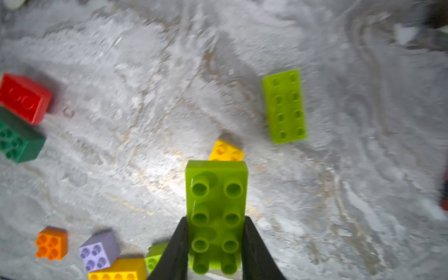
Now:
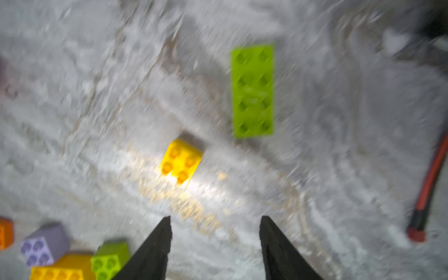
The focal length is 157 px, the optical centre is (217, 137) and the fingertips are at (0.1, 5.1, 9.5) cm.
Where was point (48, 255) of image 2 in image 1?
[105, 259]
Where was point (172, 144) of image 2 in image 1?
[217, 143]
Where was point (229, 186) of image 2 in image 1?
[268, 177]
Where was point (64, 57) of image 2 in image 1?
[115, 78]
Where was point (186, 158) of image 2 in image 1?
[231, 153]
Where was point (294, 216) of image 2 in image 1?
[331, 200]
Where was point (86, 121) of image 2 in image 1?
[135, 131]
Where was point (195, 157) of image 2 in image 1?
[238, 153]
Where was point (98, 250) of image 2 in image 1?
[149, 250]
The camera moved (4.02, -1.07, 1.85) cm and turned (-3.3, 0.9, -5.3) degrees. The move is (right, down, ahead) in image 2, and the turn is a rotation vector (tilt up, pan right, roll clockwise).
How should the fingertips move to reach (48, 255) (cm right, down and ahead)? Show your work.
Match in image 1: (105, 259)
Lens distortion: small
Without the rotation = (105, 259) rotated by (3.3, -0.9, 5.3) degrees = (96, 236)
Shift in x = 96 - 48 = 48 px
Pixels from centre = 96 - 217 = -121 px
Depth = (focal length * move right - pixels from centre * move ahead) / shift = (157 * 4.02 - (-121) * 1.85) / 48 = (631.14 - (-223.85)) / 48 = 854.99 / 48 = 17.8 cm
Right of the camera ≈ -19.2 cm
Down from the camera ≈ 12.6 cm
From the fingertips = (right, down, depth) - fingertips = (-19.2, 12.6, 17.8) - (0.1, 5.1, 9.5) = (-19.3, 7.5, 8.3) cm
Between the fingers? no
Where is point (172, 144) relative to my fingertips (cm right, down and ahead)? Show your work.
Match in image 1: (217, 143)
Lens distortion: small
Without the rotation = (217, 143) rotated by (3.3, -0.9, 5.3) degrees = (214, 134)
Shift in x = 214 - 172 = 42 px
Pixels from centre = 214 - 217 = -3 px
Depth = (focal length * move right - pixels from centre * move ahead) / shift = (157 * 4.02 - (-3) * 1.85) / 42 = (631.14 - (-5.55)) / 42 = 636.69 / 42 = 15.2 cm
Right of the camera = (x - centre x) * depth / focal length = (172 - 217) * 15.2 / 157 = -4.4 cm
Down from the camera = (y - centre y) * depth / focal length = (144 - 137) * 15.2 / 157 = 0.7 cm
From the fingertips = (right, down, depth) - fingertips = (-4.4, 0.7, 15.2) - (0.1, 5.1, 9.5) = (-4.5, -4.4, 5.7) cm
Between the fingers? no
